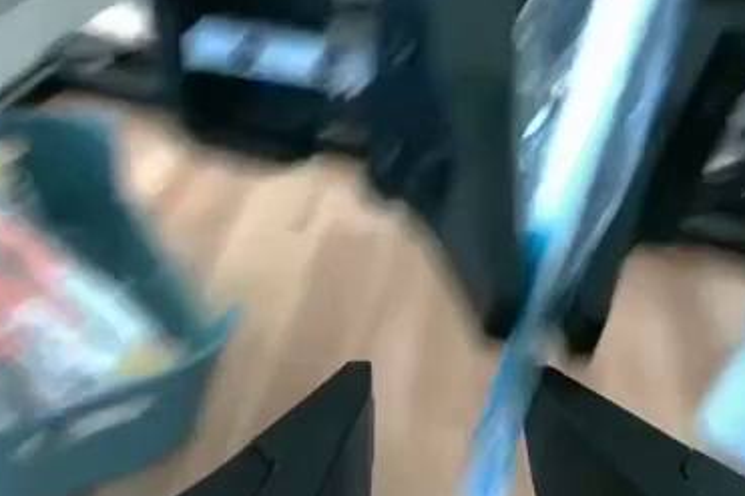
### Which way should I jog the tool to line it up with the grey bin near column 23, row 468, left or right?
left

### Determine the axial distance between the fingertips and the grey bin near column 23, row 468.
4.4 in

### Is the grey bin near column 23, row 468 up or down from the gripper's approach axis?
down

